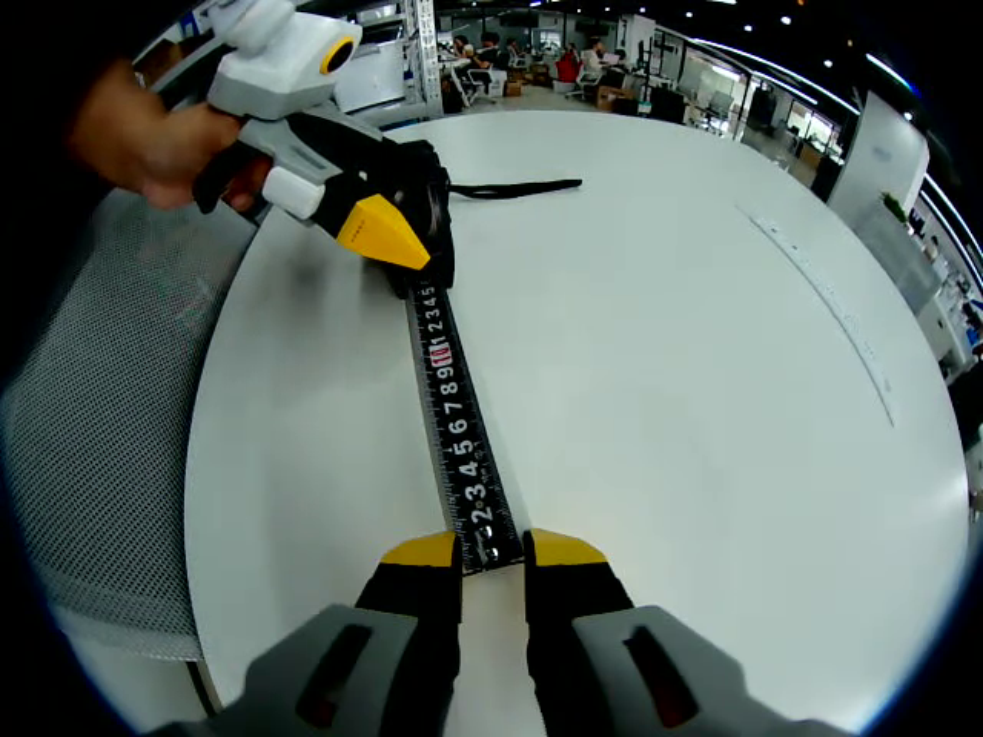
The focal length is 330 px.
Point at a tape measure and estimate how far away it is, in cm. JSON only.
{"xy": [472, 495], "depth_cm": 11.9}
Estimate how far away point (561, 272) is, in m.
0.204
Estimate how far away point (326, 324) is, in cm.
18.8
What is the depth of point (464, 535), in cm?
11.0
